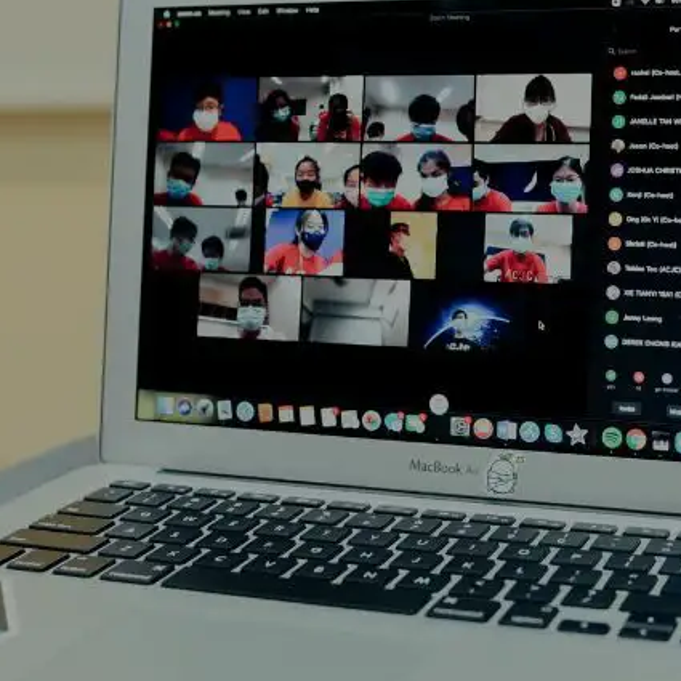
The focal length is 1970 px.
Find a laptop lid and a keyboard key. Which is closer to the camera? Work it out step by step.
Laptop lid: at (499, 225), depth ≈ 76.1 cm
Keyboard key: at (300, 590), depth ≈ 66.2 cm
Compare the depths: 66.2 < 76.1
Closer: keyboard key
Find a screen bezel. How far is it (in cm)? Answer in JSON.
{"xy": [527, 462], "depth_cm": 75.0}
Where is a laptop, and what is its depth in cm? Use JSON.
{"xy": [444, 394], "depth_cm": 76.5}
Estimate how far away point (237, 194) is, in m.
0.80
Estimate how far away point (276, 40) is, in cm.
79.8
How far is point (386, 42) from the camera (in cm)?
78.3
